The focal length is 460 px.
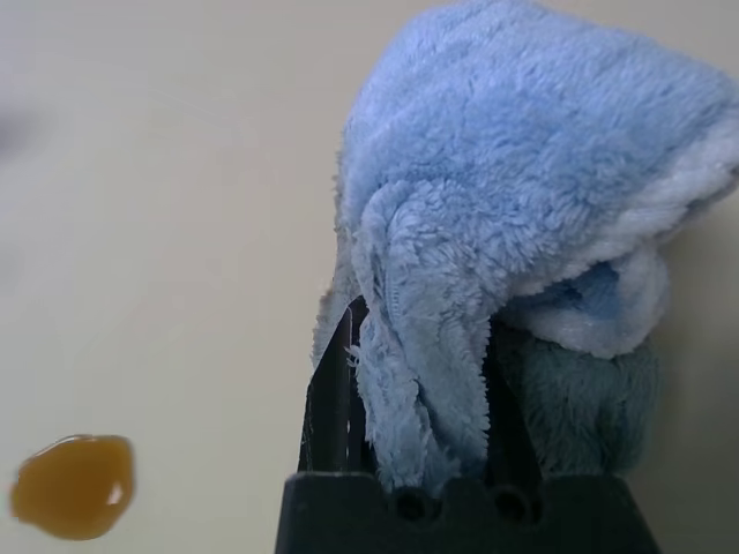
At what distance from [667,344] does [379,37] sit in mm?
144

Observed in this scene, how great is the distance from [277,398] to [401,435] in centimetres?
7.2

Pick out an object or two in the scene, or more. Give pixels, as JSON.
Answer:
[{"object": "rag", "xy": [508, 219]}]

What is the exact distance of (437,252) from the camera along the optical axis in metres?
0.072

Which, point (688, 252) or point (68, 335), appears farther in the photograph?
point (68, 335)

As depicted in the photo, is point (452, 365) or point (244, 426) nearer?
point (452, 365)

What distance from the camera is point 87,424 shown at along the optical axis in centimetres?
15.7

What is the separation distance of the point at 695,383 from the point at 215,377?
0.132 metres

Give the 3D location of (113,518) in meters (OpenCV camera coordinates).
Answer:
(-0.078, 0.075, 0.140)

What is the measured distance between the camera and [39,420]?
0.539 ft

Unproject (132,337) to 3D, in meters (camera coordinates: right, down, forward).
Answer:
(-0.084, 0.022, 0.164)

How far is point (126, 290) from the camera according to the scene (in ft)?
0.571

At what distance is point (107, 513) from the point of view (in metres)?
0.142

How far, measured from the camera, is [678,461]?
10.4 centimetres

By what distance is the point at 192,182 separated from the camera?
18.3 centimetres

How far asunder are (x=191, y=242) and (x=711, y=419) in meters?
0.166

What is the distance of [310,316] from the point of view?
14.2 centimetres

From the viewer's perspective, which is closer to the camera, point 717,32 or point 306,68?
point 717,32
